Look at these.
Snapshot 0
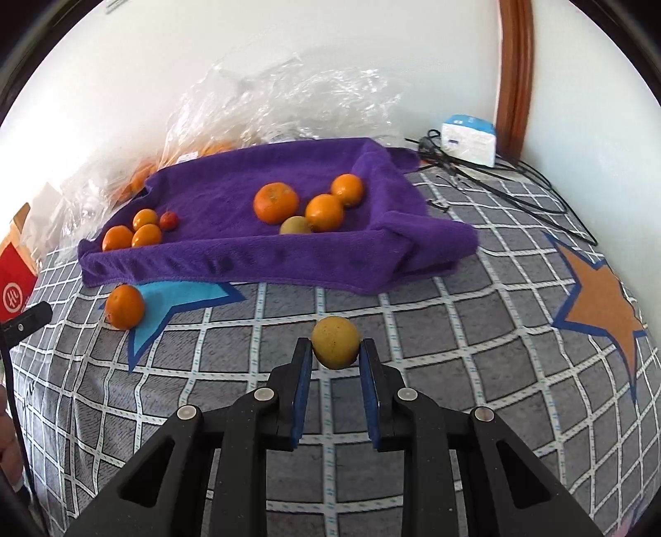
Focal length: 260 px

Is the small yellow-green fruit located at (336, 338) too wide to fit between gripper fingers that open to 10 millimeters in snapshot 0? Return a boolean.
true
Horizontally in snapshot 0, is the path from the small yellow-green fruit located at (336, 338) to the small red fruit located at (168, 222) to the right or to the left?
left
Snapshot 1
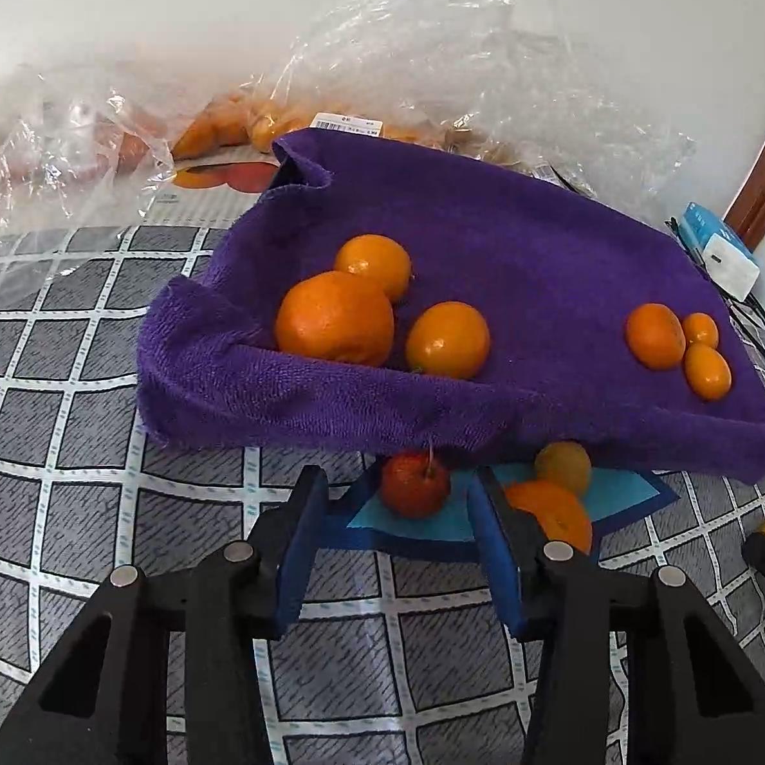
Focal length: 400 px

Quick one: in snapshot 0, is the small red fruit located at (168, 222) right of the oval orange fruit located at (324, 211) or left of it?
left
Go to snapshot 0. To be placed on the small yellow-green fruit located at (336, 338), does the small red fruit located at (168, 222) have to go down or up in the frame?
down
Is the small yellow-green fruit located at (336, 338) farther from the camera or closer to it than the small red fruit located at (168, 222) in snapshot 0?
closer
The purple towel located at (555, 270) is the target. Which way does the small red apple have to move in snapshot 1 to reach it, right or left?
right
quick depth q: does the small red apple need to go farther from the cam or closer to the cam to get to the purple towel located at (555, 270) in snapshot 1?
farther
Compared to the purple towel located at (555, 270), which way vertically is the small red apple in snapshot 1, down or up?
down
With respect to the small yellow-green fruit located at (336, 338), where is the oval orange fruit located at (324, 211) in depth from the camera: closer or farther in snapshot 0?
farther
